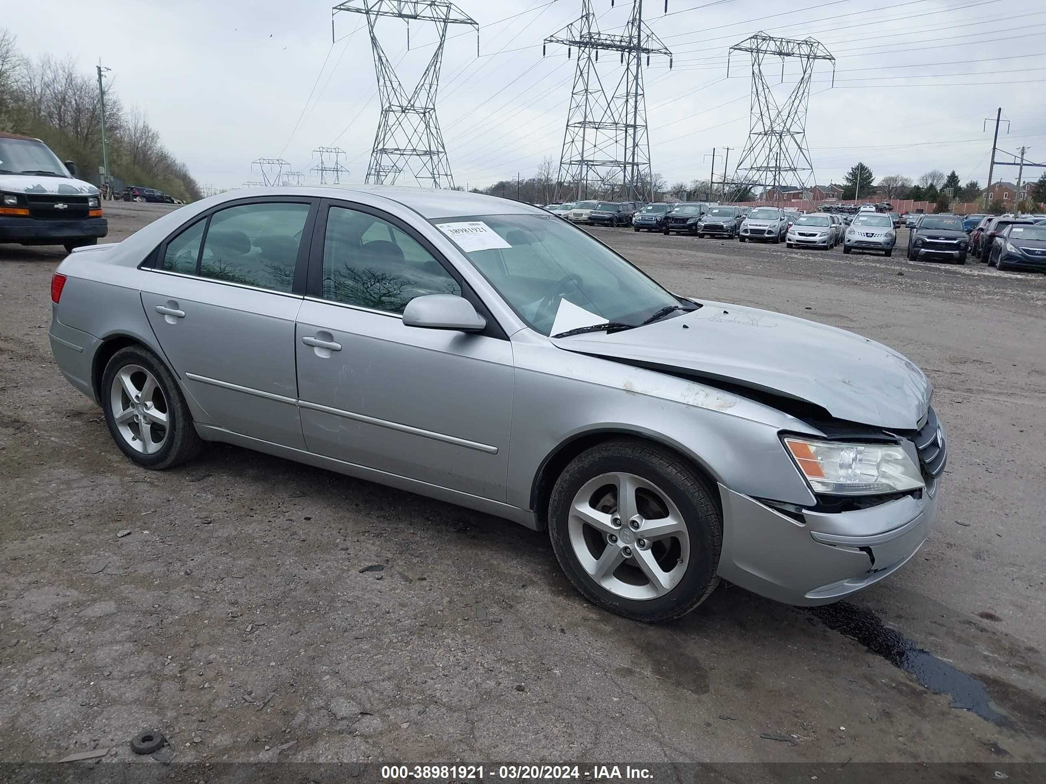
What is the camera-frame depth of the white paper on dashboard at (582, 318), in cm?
355.5
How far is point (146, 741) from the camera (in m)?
2.41
